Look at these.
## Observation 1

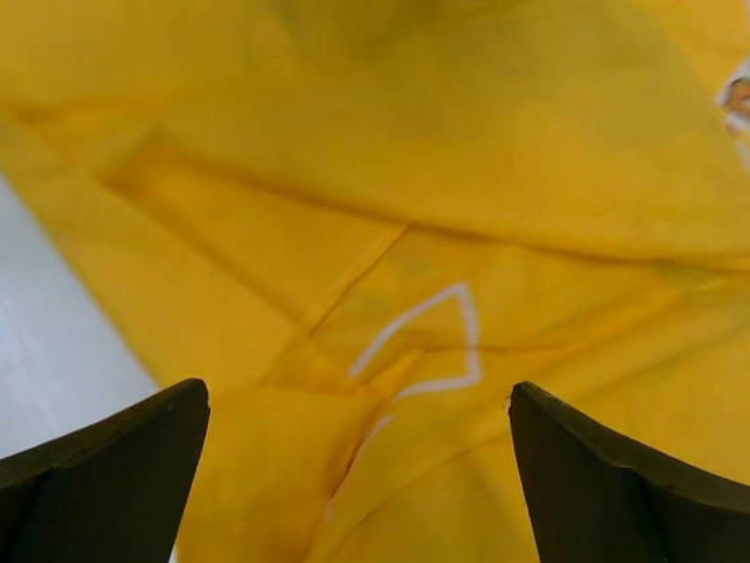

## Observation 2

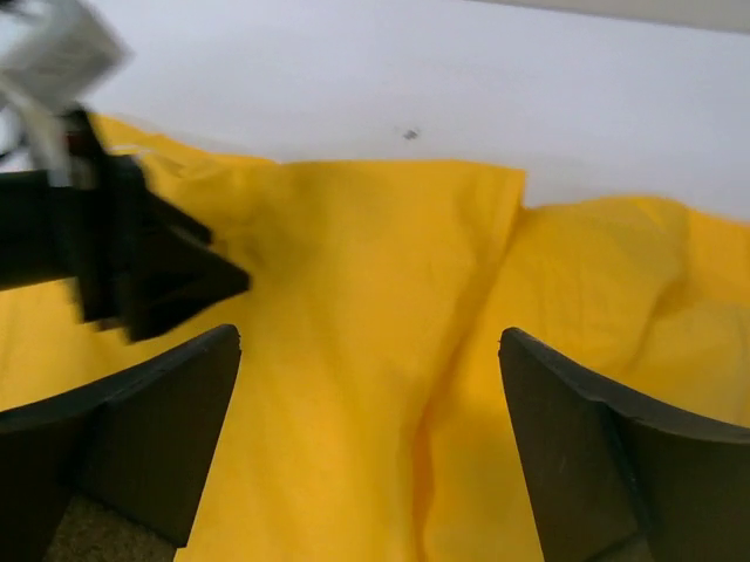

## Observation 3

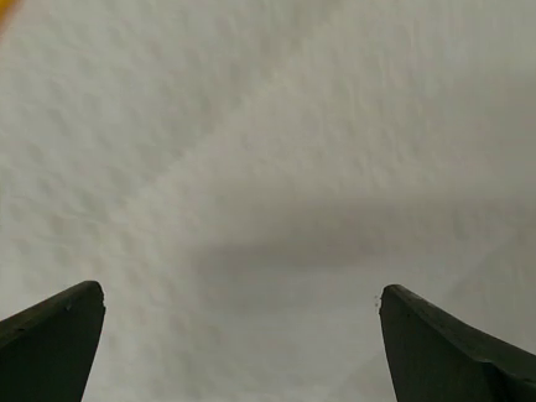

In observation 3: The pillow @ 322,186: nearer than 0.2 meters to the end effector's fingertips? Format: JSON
{"answer": true}
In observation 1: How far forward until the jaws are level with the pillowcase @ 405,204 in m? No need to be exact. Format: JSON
{"answer_m": 0.16}
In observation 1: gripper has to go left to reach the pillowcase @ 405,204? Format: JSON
{"answer": false}
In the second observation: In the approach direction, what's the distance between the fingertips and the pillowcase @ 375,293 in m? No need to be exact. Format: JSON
{"answer_m": 0.09}
